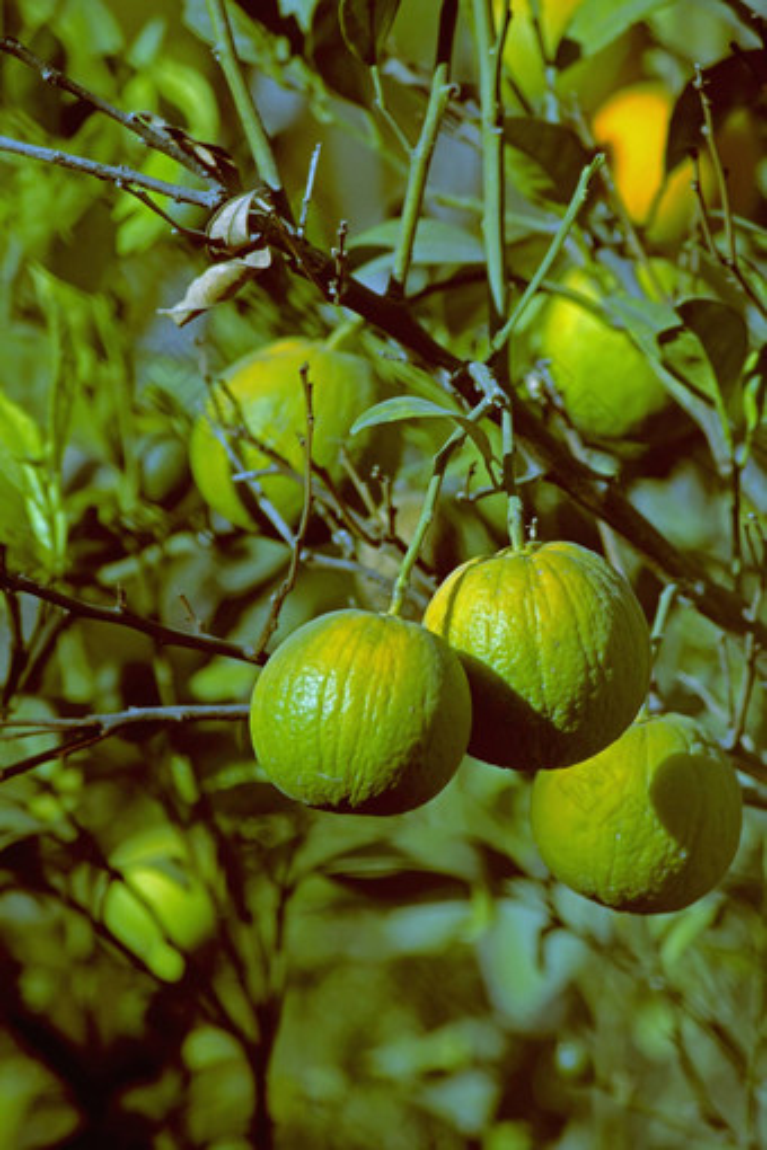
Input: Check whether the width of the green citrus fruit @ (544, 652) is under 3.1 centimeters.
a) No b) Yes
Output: a
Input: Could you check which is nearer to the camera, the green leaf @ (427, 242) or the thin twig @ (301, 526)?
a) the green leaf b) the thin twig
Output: b
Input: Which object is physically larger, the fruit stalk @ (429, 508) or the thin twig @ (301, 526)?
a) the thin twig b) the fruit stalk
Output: a
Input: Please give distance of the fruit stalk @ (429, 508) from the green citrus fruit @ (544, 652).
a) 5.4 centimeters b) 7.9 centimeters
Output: a
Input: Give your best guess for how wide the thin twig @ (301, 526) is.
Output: 0.3 centimeters.
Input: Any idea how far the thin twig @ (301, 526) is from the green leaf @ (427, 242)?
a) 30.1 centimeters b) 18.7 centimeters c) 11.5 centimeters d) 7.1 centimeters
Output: b
